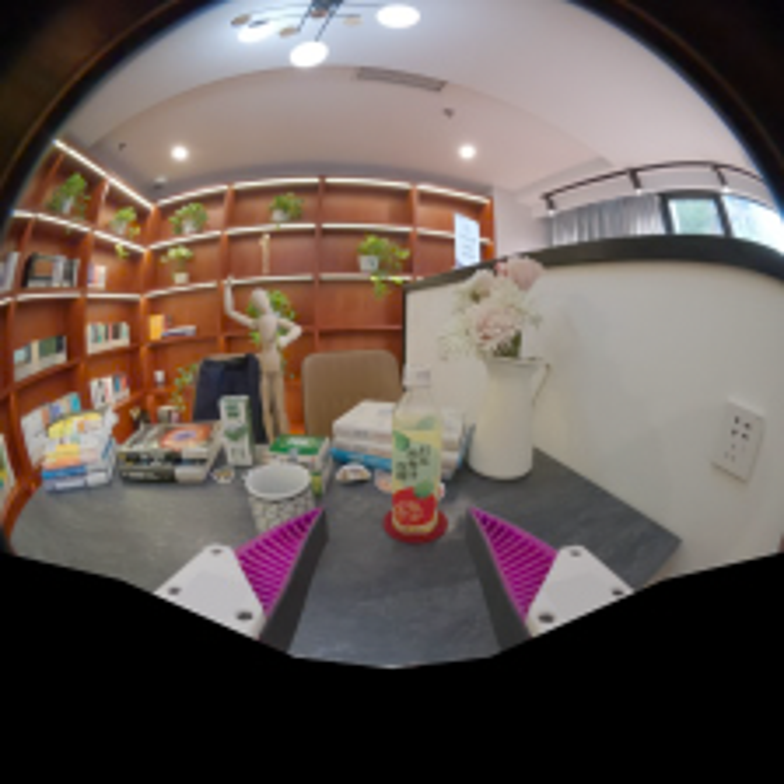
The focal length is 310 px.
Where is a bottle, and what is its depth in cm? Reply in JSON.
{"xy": [414, 516], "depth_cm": 35.5}
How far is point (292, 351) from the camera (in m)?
2.469
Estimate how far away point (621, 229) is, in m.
1.701
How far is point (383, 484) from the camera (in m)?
0.490
